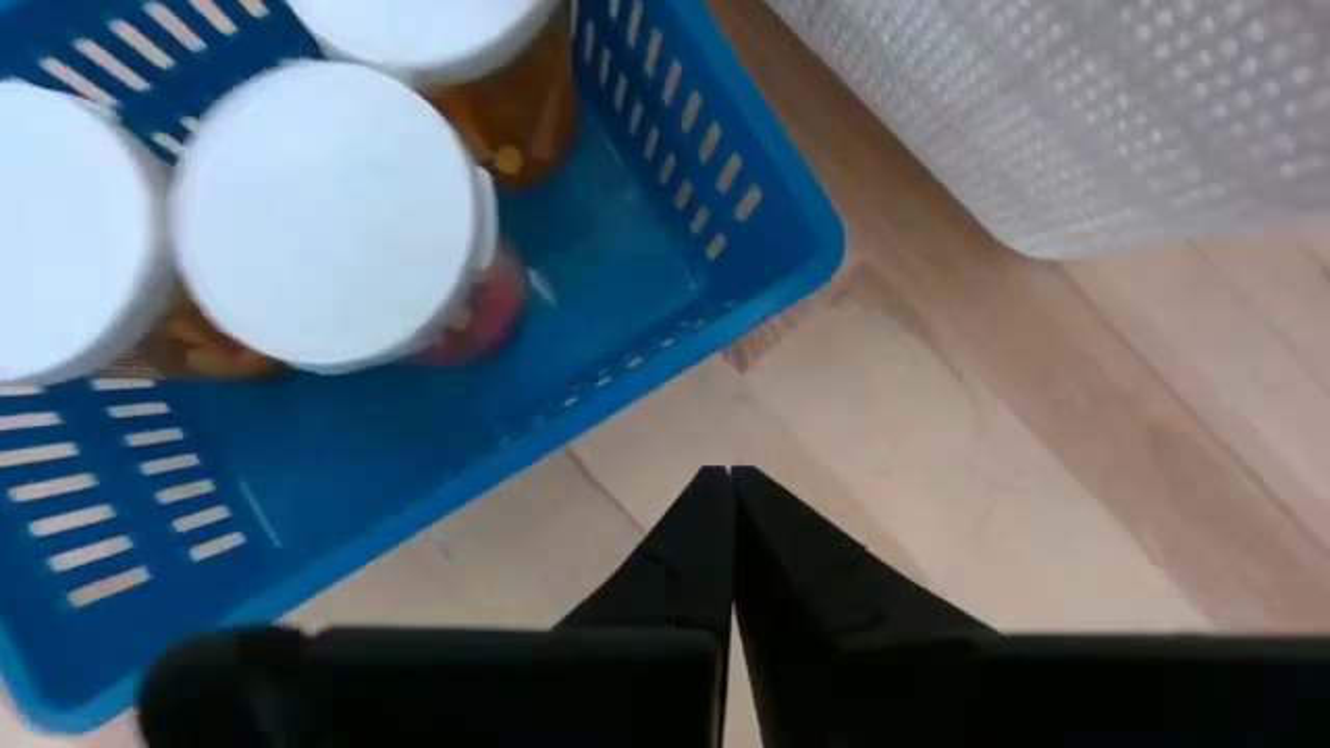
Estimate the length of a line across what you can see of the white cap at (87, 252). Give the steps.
Real size ~ 4.2 cm
Endpoints: (87, 104), (87, 375)
Apparent size = 375 - 104 = 271 px
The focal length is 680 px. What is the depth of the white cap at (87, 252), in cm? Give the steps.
Depth = focal length * real size / apparent size = 680 * 4.2 / 271 = 10.5 cm
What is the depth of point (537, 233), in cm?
17.0
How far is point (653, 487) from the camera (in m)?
0.168
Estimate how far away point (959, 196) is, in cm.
16.7
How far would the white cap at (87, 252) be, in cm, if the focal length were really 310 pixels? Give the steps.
Depth = focal length * real size / apparent size = 310 * 4.2 / 271 = 4.8 cm
